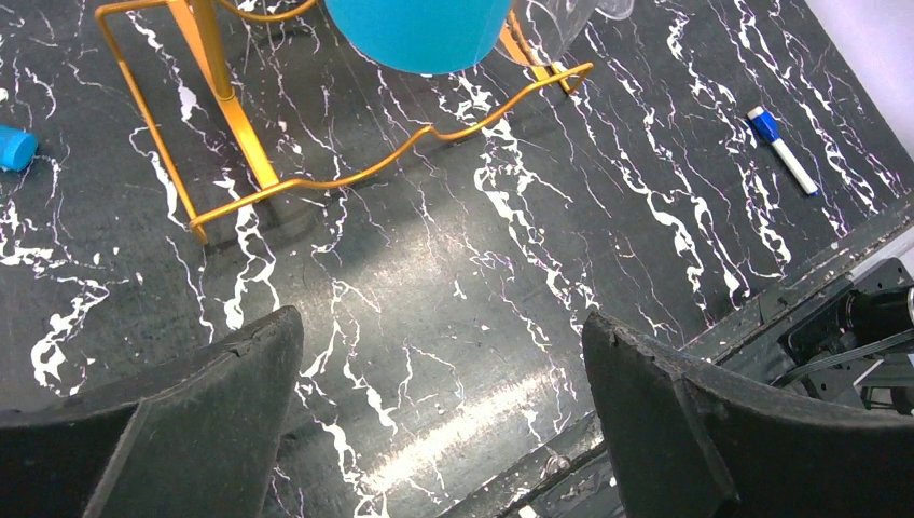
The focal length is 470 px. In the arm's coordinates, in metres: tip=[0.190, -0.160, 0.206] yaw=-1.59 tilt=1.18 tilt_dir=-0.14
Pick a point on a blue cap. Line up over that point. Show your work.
Blue cap: at (27, 140)
Where the gripper would land: (367, 363)
Gap right in the picture ≈ -0.226 m
Gap up in the picture ≈ 0.133 m
Picture right, in the arm's axes = (cos(yaw), sin(yaw)) = (cos(-1.59), sin(-1.59)) = (-0.019, -1.000)
Picture up, in the arm's axes = (-sin(yaw), cos(yaw)) = (1.000, -0.019)
Move = gap right × picture right + gap up × picture up = -0.226 × (-0.019, -1.000) + 0.133 × (1.000, -0.019) = (0.137, 0.223) m
Goal = tip + move = (0.190, -0.160) + (0.137, 0.223) = (0.327, 0.063) m
Distance to move = √(0.137² + 0.223²) = 0.262 m
Lined up to begin with (within 0.02 m)? 0.262 ≥ 0.02, so no
